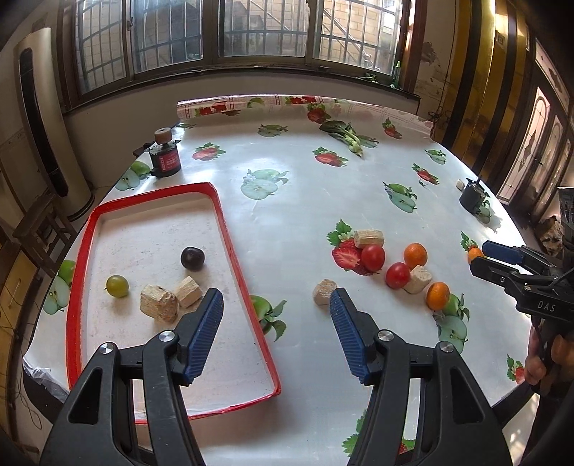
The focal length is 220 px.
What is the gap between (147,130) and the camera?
128.5 cm

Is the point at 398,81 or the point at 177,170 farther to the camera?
the point at 398,81

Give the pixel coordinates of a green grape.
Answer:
(117,285)

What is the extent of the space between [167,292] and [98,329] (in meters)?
0.11

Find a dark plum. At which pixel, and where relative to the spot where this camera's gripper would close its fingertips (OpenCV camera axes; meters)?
(192,258), offset (-0.092, -0.009, 0.104)

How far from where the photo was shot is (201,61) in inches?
42.03

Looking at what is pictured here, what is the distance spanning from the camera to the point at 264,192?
0.36 metres

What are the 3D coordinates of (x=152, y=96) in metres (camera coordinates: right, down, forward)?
(-0.838, -0.940, 1.111)

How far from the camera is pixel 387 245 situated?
0.29m

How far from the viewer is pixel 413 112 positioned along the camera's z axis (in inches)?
44.72

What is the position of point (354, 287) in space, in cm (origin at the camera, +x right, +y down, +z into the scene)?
(9.3, 6.1, 24.4)

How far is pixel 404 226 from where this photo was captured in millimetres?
319

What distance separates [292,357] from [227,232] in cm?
15.6

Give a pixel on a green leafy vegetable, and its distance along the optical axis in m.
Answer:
(346,134), 0.517 m

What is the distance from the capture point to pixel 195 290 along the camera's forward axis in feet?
0.68

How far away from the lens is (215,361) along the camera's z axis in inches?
6.98

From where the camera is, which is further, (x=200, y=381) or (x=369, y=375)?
(x=200, y=381)

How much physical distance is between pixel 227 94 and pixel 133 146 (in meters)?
0.86

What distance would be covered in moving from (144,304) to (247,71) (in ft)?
4.49

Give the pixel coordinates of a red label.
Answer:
(165,157)

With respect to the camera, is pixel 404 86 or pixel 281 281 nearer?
pixel 281 281

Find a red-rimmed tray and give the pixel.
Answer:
(161, 239)
